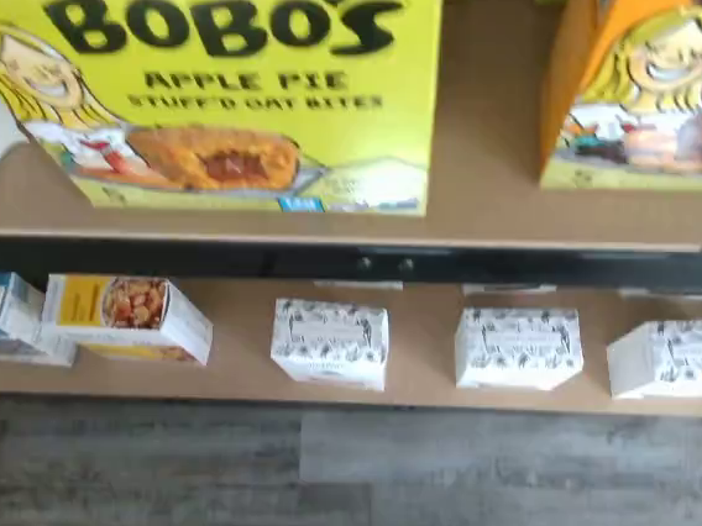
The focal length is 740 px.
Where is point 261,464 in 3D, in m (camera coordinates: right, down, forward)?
(-0.123, 0.277, 1.022)

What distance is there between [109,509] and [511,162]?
34.37 inches

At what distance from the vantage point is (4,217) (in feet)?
1.165

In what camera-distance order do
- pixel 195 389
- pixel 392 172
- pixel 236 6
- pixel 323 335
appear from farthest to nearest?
pixel 195 389, pixel 323 335, pixel 392 172, pixel 236 6

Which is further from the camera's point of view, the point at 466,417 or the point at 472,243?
the point at 466,417

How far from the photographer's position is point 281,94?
25.1cm

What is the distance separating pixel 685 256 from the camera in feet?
1.099

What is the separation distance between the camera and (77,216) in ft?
1.157

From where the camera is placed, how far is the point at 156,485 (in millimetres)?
1024

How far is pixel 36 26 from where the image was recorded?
227mm

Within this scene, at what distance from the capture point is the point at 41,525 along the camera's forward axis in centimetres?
102.0

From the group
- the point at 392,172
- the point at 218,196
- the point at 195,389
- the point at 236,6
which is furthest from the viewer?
the point at 195,389

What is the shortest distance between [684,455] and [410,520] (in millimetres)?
375

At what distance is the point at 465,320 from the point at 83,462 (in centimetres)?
58.5

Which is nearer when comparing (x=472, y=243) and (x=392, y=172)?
(x=392, y=172)

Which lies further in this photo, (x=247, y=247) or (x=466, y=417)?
(x=466, y=417)

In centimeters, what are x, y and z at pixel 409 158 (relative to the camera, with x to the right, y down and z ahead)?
(2.3, -4.1, 28.9)

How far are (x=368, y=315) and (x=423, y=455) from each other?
298mm

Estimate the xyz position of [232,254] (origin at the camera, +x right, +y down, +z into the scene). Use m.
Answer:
(-0.058, -0.004, 0.368)

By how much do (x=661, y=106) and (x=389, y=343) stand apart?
74.6 cm

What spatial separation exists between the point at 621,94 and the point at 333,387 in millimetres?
756

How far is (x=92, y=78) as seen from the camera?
249mm

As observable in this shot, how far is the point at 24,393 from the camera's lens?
1.076 meters
